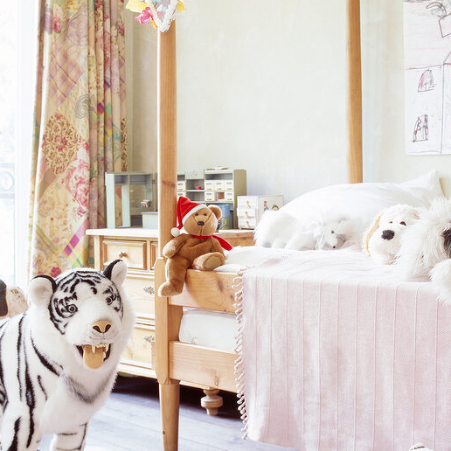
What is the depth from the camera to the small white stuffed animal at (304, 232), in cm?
304.1
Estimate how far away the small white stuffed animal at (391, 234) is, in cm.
240.6
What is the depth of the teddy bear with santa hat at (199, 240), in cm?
275.2
